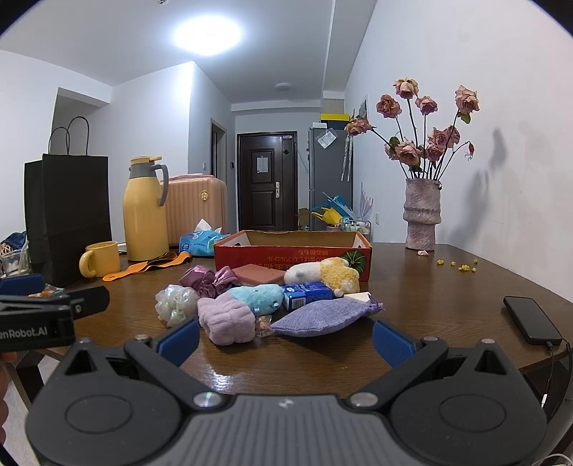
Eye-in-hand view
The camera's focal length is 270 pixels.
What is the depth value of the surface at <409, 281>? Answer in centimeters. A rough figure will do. roughly 52 cm
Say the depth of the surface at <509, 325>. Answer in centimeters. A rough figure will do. roughly 30 cm
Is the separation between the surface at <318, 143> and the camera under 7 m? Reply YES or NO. YES
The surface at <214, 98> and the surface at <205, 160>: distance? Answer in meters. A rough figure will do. roughly 1.14 m
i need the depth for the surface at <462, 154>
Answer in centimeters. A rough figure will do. roughly 79 cm
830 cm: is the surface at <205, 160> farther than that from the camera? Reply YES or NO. NO
